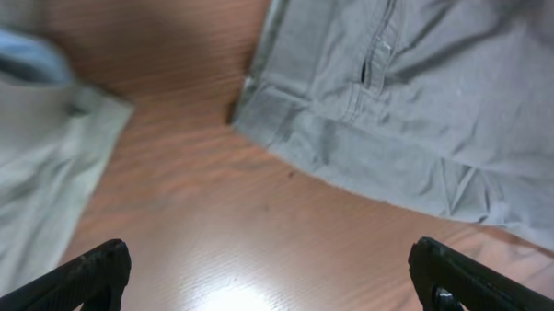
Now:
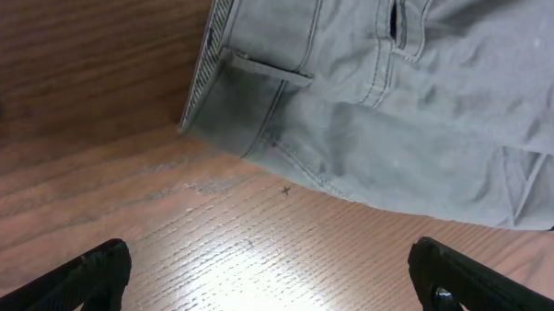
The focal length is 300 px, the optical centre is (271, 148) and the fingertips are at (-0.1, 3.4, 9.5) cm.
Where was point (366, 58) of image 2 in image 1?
[344, 92]
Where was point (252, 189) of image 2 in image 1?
[269, 171]
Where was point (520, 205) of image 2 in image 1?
[454, 201]
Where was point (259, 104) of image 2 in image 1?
[278, 115]
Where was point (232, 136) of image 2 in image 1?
[261, 133]
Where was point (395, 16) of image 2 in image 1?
[364, 69]
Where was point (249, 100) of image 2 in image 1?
[273, 113]
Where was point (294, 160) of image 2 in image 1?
[298, 152]
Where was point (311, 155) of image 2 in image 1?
[308, 151]
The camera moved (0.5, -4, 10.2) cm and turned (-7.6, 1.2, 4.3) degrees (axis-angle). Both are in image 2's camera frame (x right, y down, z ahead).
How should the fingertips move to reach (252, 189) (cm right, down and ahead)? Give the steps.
Match in image 1: (269, 171)
Lens distortion: small
Corrected for the turn = (269, 171) rotated by (7.6, -1.2, -4.3) degrees = (263, 132)
Shift in y = 132 - 189 = -57 px
Pixels from centre = 132 - 148 = -16 px
Depth = (focal length × move down - pixels from centre × move ahead) / shift = (300 × (-4) - (-16) × 10.2) / (-57) = (-1200 - (-163.2)) / (-57) = -1036.8 / (-57) = 18.2 cm
Right of the camera = (x - centre x) × depth / focal length = (252 - 271) × 18.2 / 300 = -1.2 cm
Down from the camera = (y - centre y) × depth / focal length = (189 - 148) × 18.2 / 300 = 2.5 cm
From the fingertips = (right, down, depth) - fingertips = (-1.2, 2.5, 18.2) - (-0.1, 3.4, 9.5) = (-1.1, -0.9, 8.7) cm
Is that point where the fingertips would close? no
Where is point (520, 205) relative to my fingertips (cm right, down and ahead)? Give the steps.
Match in image 1: (454, 201)
Lens distortion: small
Corrected for the turn = (454, 201) rotated by (7.6, -1.2, -4.3) degrees = (445, 147)
Shift in x = 445 - 520 = -75 px
Pixels from centre = 445 - 271 = 174 px
Depth = (focal length × move right - pixels from centre × move ahead) / shift = (300 × 0.5 - 174 × 10.2) / (-75) = (150 - 1774.8) / (-75) = -1624.8 / (-75) = 21.7 cm
Right of the camera ≈ 18.3 cm
Down from the camera ≈ 4.2 cm
From the fingertips = (right, down, depth) - fingertips = (18.3, 4.2, 21.7) - (-0.1, 3.4, 9.5) = (18.4, 0.8, 12.2) cm
Is that point where the fingertips would close? no
